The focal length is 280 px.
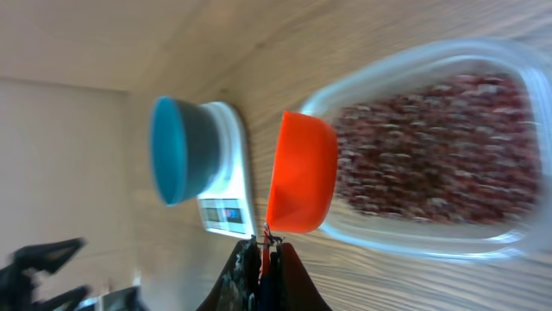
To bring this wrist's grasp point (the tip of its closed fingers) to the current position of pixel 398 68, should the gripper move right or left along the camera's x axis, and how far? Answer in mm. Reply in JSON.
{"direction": "right", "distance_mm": 77}

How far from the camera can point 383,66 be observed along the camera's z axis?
0.568ft

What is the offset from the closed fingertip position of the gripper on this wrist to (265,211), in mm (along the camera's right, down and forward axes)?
(-12, 47, 307)

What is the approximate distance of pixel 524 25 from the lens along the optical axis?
174 millimetres

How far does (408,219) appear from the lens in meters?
0.200

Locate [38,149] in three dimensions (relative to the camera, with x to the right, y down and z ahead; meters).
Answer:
(-0.787, -0.014, 0.926)

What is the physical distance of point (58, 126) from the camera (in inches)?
37.88

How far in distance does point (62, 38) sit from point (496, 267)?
878mm

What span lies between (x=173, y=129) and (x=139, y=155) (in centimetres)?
58.0

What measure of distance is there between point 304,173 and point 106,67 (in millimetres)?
937

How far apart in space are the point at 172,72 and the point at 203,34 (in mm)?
186

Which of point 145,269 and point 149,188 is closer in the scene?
point 149,188

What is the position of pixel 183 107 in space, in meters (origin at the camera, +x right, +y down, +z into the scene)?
(-0.124, -0.064, 0.383)

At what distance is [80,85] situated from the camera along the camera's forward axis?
3.187 ft

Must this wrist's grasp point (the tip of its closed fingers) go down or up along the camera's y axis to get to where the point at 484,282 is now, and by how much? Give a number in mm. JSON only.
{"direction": "down", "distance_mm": 56}

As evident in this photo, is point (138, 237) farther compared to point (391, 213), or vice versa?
point (138, 237)

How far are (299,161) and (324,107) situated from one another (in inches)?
4.38

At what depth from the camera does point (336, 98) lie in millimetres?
212

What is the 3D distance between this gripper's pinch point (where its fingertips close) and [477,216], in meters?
0.139

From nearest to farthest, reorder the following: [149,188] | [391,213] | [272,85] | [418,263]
[391,213], [418,263], [272,85], [149,188]

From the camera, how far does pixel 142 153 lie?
3.120ft

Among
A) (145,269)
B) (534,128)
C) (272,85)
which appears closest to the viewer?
(534,128)

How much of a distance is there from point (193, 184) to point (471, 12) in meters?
0.344

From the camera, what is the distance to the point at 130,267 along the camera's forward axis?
3.596 feet

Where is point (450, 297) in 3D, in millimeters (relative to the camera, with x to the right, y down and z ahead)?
(137, 111, 214)

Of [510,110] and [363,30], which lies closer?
[510,110]

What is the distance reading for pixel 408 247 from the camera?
0.637 feet
